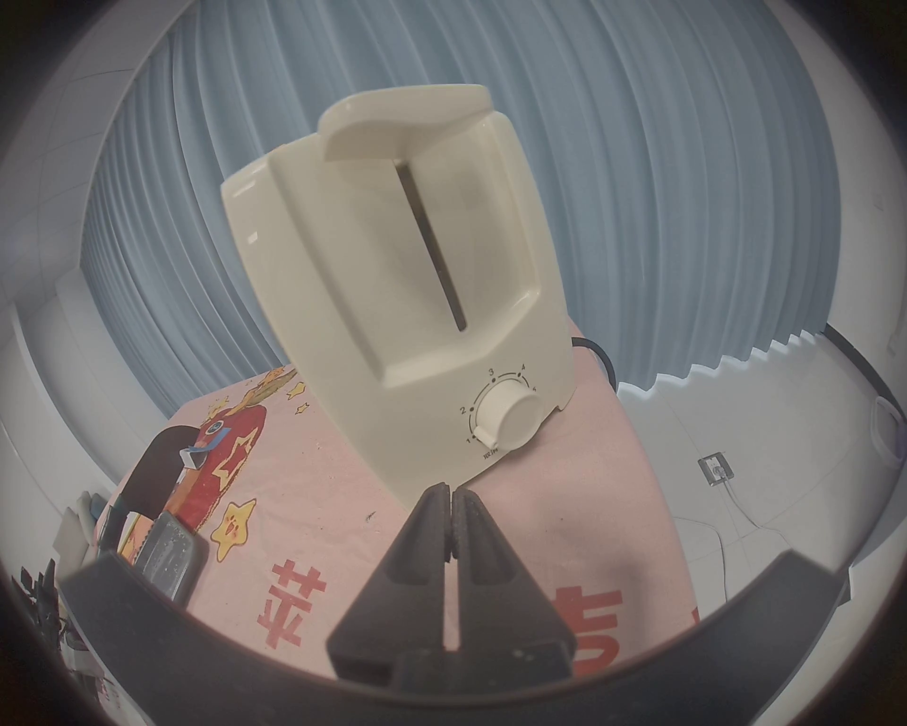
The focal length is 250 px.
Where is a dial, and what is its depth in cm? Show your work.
Pixel: (501, 420)
Endpoints: (487, 446), (528, 387)
Size in the image = sqrt((528 - 487)^2 + (446 - 387)^2) = 72 px
Real size: about 2.9 cm
Distance = focal length * real size / size in the image = 250 * 2.9 / 72 = 10.1 cm
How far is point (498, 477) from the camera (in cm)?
12.3
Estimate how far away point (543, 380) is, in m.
0.12
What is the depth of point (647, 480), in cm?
9.1
